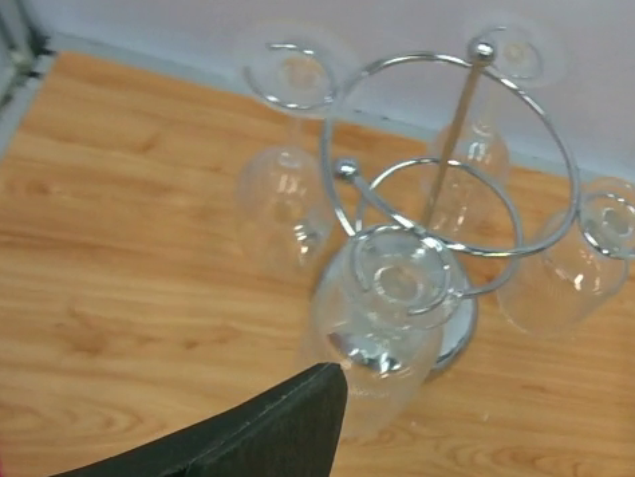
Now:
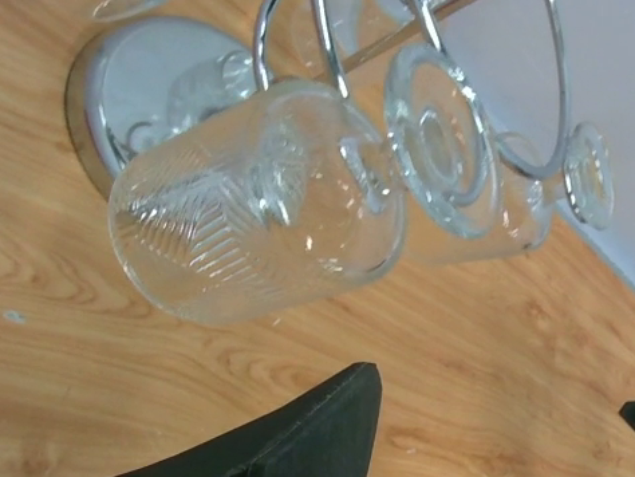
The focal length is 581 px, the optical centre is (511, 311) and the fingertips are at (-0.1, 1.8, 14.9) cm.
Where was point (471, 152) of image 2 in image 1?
[419, 276]
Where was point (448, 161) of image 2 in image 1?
[413, 285]
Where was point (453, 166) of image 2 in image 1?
[417, 286]
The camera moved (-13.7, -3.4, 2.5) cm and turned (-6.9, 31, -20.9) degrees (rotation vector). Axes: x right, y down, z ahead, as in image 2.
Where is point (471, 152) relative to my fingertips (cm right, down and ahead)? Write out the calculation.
Same point in image 1: (419, 276)
Lens distortion: small
Corrected for the turn = (419, 276) rotated by (6.9, -31, 20.9) degrees = (69, 75)
Shift in x = 69 - 471 = -402 px
Pixels from centre = 69 - 511 = -442 px
Depth = (focal length × move right - pixels from centre × move ahead) / shift = (581 × (-13.7) - (-442) × 2.5) / (-402) = (-7959.7 - (-1105)) / (-402) = -6854.7 / (-402) = 17.1 cm
Right of the camera = (x - centre x) × depth / focal length = (471 - 511) × 17.1 / 581 = -1.2 cm
Down from the camera = (y - centre y) × depth / focal length = (152 - 311) × 17.1 / 581 = -4.7 cm
Offset = (right, down, depth) - fingertips = (-1.2, -4.7, 17.1) - (-0.1, 1.8, 14.9) = (-1.1, -6.5, 2.2) cm
Between the fingers? no
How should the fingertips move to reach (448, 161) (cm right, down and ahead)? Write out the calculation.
Same point in image 1: (413, 285)
Lens distortion: small
Corrected for the turn = (413, 285) rotated by (6.9, -31, 20.9) degrees = (55, 82)
Shift in x = 55 - 448 = -393 px
Pixels from centre = 55 - 511 = -456 px
Depth = (focal length × move right - pixels from centre × move ahead) / shift = (581 × (-13.7) - (-456) × 2.5) / (-393) = (-7959.7 - (-1140)) / (-393) = -6819.7 / (-393) = 17.4 cm
Right of the camera = (x - centre x) × depth / focal length = (448 - 511) × 17.4 / 581 = -1.9 cm
Down from the camera = (y - centre y) × depth / focal length = (161 - 311) × 17.4 / 581 = -4.5 cm
Offset = (right, down, depth) - fingertips = (-1.9, -4.5, 17.4) - (-0.1, 1.8, 14.9) = (-1.8, -6.3, 2.5) cm
Between the fingers? no
